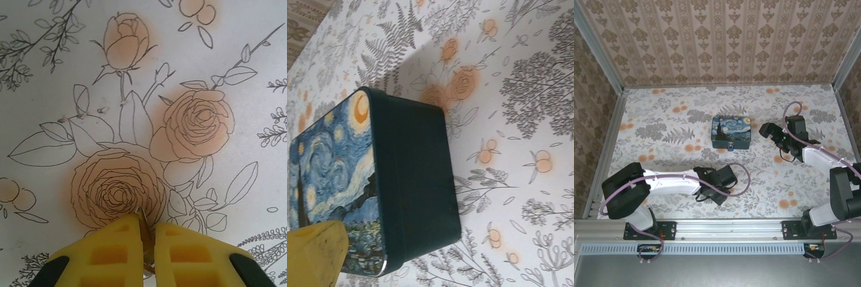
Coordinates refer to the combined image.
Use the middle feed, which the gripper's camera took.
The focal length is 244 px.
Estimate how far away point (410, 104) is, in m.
0.197
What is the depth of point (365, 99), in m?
0.169
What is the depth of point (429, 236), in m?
0.174
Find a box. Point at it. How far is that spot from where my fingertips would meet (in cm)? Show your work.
Where the fingertips would meet: at (467, 229), depth: about 9.3 cm
Box: at (387, 188), depth: about 15.8 cm
Forward = object depth - fingertip depth = 15.8 - 9.3 = 6.5 cm
Right of the fingertips: about -5.1 cm
Down from the fingertips: about -0.3 cm
Total distance = sqrt(forward^2 + right^2 + down^2) = sqrt(6.5^2 + (-5.1)^2 + (-0.3)^2) = 8.3 cm
